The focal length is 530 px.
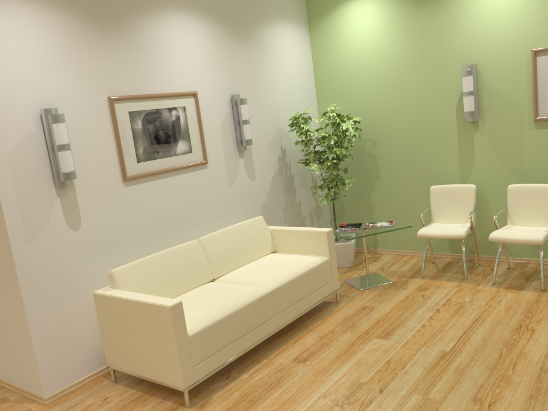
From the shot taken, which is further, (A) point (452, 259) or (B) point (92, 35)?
(A) point (452, 259)

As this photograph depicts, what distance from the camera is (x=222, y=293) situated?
424 cm

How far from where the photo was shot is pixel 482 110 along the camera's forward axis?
5.53 metres

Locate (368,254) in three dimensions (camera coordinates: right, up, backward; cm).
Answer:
(119, -62, -665)

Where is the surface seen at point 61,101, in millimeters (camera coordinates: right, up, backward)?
(-1587, 781, -3988)

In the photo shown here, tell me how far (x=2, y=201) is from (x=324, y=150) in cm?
344

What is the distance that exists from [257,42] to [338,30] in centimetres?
113

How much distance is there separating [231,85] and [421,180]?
95.7 inches

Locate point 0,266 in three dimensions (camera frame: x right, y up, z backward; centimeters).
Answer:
(-199, -45, -386)

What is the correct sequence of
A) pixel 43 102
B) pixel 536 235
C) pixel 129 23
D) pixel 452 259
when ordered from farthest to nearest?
pixel 452 259
pixel 536 235
pixel 129 23
pixel 43 102

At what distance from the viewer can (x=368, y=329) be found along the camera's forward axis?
14.6ft

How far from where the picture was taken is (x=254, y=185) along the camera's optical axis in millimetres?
5754

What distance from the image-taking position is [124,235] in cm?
443

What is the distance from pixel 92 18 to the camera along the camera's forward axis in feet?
13.7

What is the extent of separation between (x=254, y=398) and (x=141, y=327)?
36.4 inches

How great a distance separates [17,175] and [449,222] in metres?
4.23

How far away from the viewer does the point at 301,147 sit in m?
6.46

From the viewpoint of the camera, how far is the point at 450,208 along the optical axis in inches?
226

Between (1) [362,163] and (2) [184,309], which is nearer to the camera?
(2) [184,309]

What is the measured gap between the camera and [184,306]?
4.06m

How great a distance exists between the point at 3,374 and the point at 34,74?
2373 millimetres

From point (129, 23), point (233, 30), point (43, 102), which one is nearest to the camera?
point (43, 102)

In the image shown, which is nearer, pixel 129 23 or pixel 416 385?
pixel 416 385
